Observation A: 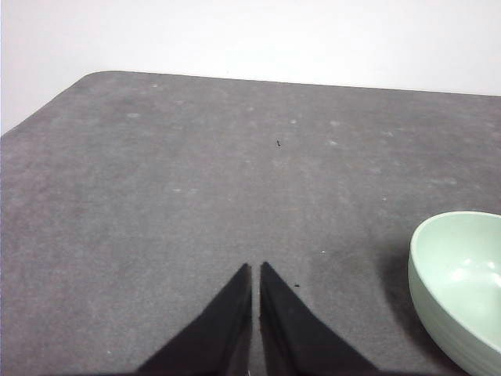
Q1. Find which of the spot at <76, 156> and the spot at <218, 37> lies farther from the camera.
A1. It's the spot at <218, 37>.

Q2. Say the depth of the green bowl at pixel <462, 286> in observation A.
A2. 10.7 inches, roughly.

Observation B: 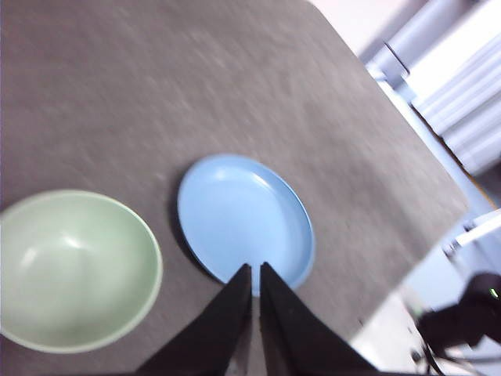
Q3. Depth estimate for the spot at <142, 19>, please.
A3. I'd estimate 24.1 inches.

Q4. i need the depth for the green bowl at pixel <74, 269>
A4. It's about 13.2 inches away.

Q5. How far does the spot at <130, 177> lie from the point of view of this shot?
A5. Looks like 16.8 inches.

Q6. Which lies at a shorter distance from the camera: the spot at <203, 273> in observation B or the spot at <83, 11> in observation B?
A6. The spot at <203, 273> in observation B.

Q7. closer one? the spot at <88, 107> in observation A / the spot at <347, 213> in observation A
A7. The spot at <347, 213> in observation A is nearer the lens.

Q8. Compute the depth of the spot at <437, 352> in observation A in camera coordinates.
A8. Roughly 9.3 inches from the viewpoint.

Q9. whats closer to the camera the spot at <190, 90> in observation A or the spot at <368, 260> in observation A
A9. That's the spot at <368, 260> in observation A.

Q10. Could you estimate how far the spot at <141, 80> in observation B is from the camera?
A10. About 20.9 inches.

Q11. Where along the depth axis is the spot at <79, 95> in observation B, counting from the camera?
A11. Depth: 17.8 inches.

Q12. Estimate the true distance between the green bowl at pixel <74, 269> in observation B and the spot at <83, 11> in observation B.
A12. Somewhere around 16.1 inches.

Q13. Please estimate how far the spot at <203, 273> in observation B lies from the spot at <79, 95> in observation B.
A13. About 10.8 inches, straight-line.

